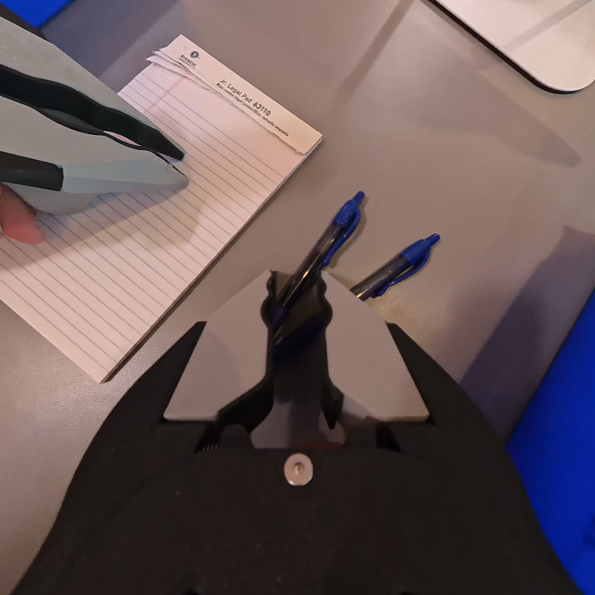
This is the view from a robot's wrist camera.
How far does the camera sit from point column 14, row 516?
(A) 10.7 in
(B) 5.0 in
(B)
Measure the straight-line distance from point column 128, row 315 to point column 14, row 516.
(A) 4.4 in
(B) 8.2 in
(A)
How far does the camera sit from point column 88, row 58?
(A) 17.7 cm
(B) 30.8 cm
(A)
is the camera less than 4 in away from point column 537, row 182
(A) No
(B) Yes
(A)
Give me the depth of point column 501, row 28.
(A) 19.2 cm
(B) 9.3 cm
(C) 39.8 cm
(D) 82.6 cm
(A)
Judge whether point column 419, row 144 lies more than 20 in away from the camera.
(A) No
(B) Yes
(A)
